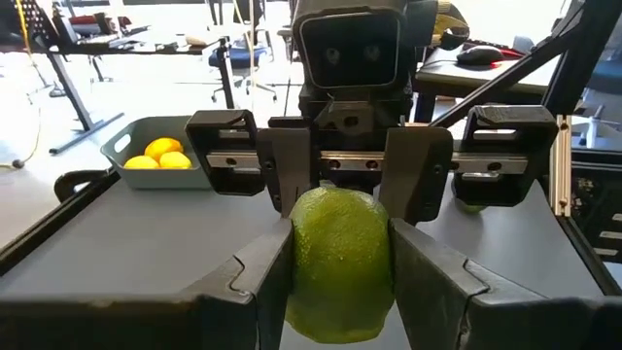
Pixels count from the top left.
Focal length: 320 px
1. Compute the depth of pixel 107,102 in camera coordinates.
312.0 cm or so.
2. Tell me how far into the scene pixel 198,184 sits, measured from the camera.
Roughly 52.5 cm.
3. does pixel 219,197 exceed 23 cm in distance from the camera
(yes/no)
Yes.
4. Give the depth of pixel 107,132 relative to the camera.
Somewhere near 264.8 cm.
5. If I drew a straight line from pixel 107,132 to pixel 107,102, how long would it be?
Straight line: 67.7 cm.
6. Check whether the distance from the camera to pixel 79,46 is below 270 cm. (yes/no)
Yes.
